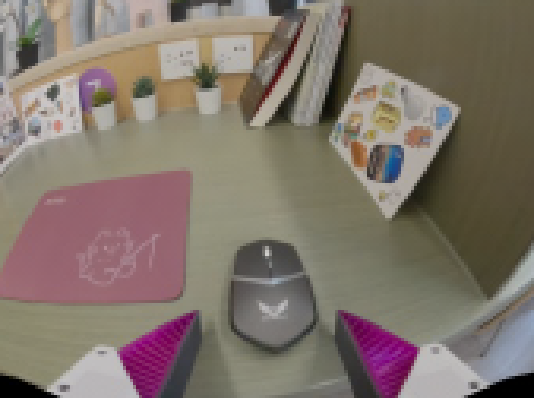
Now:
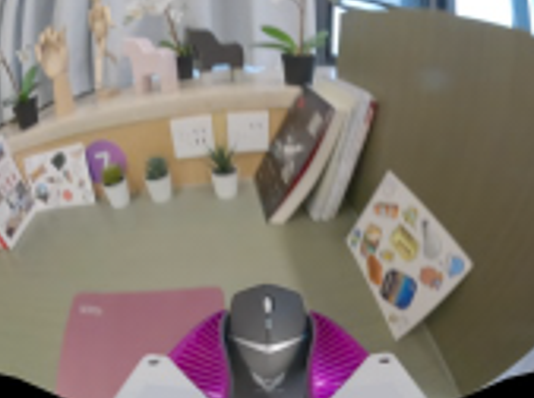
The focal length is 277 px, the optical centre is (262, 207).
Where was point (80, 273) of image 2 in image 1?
[56, 177]
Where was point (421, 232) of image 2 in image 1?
[402, 99]
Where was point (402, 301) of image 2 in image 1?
[391, 174]
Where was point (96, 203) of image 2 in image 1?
[84, 130]
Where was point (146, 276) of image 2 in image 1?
[118, 169]
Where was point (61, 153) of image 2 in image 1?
[56, 84]
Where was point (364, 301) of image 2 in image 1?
[348, 184]
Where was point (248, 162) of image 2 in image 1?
[232, 85]
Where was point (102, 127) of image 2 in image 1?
[96, 56]
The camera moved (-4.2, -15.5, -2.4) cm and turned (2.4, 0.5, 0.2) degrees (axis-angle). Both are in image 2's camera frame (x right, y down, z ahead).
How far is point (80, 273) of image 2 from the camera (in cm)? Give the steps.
Same point in image 1: (56, 177)
Lens distortion: too large to triangulate
Depth ≈ 41.2 cm
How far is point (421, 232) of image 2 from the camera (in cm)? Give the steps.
Same point in image 1: (402, 99)
Lens distortion: too large to triangulate
Depth ≈ 32.5 cm
